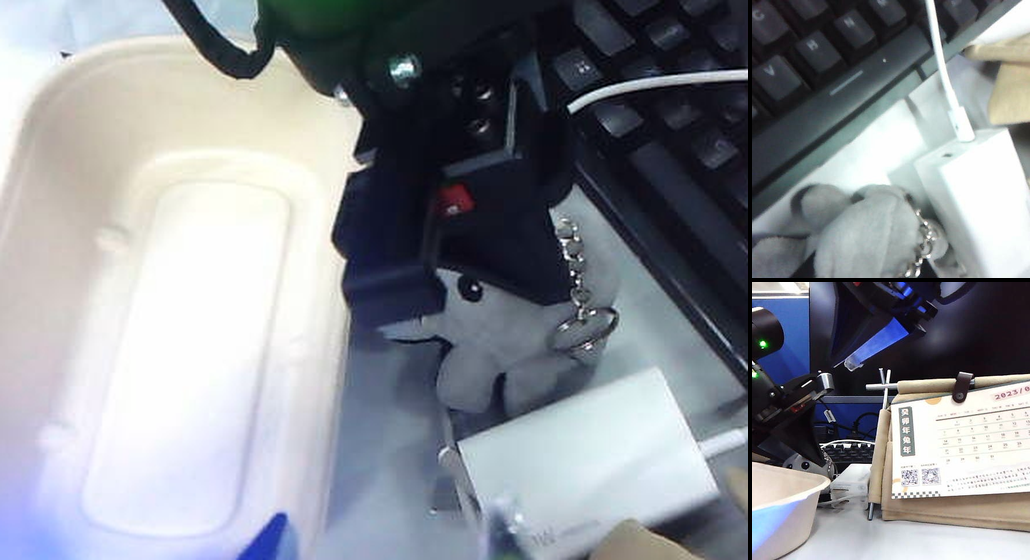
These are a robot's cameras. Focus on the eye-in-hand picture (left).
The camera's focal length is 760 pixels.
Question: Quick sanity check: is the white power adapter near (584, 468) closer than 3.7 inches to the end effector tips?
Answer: No.

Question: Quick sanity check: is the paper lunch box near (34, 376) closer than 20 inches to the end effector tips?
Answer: Yes.

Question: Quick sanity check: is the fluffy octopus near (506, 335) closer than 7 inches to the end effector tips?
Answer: Yes.

